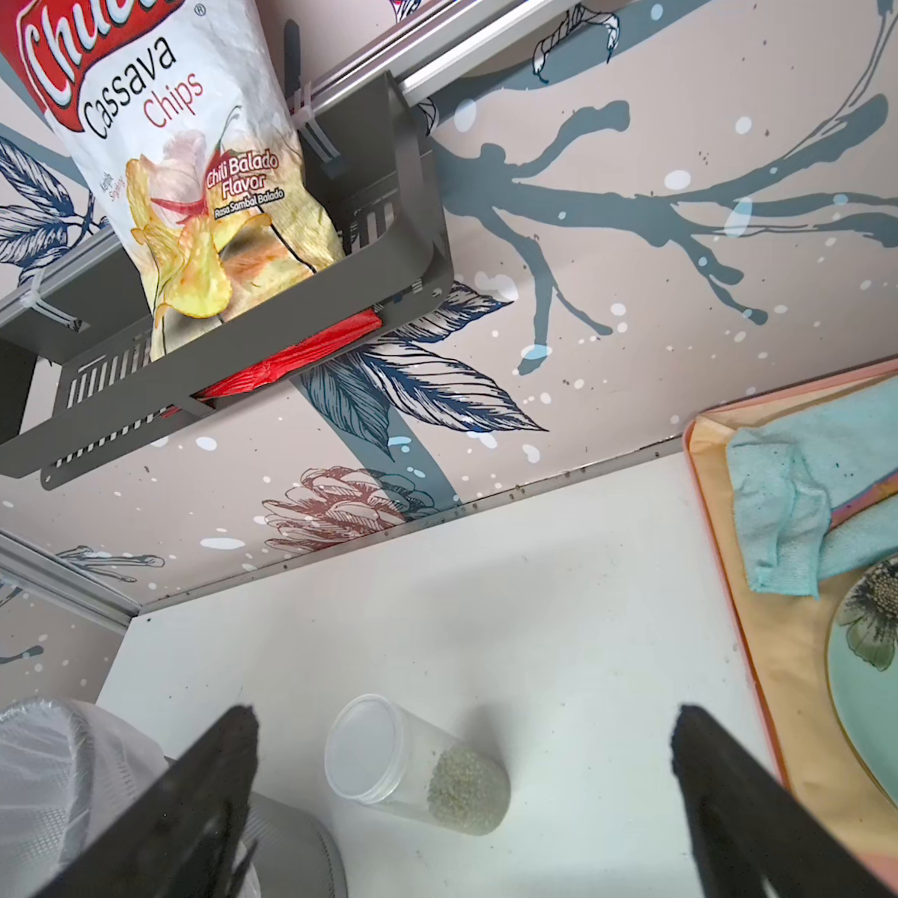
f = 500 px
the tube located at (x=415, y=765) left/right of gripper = left
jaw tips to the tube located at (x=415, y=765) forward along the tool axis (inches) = 5.3
